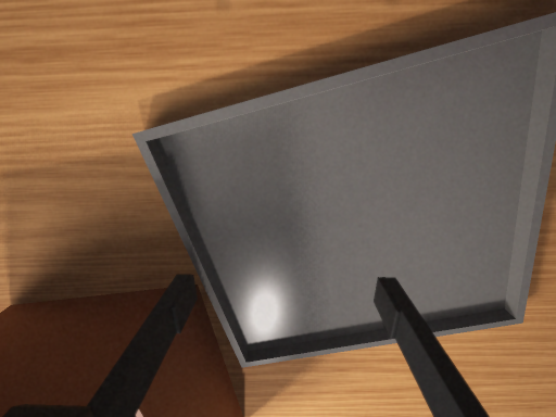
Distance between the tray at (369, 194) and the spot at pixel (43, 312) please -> It comes to 10.1in.
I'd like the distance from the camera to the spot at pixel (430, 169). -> The camera is 5.8in from the spot at pixel (430, 169).
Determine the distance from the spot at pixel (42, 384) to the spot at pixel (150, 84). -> Looks like 6.8in.
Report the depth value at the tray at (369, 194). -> 6.0in.
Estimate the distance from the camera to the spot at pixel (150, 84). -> About 5.3in from the camera.
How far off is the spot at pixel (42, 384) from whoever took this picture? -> It's 5.0in away.
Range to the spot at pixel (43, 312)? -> 7.2in.
